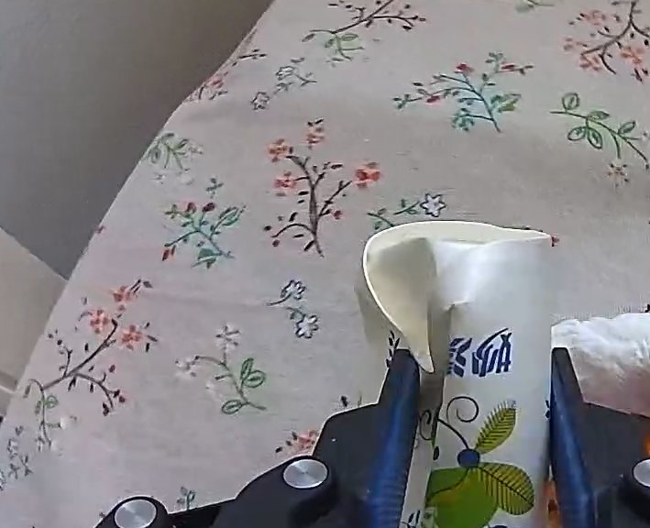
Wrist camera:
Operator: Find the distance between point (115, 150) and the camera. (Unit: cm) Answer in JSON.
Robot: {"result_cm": 42.5}
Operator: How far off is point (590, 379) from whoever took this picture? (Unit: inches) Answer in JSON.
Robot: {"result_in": 5.7}
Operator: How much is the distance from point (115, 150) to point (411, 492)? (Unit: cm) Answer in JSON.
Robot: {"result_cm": 39.5}
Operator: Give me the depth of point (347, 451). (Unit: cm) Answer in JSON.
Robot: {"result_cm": 8.9}
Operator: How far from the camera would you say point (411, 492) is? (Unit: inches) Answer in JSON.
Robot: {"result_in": 3.9}
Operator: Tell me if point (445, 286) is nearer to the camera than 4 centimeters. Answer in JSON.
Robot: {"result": false}
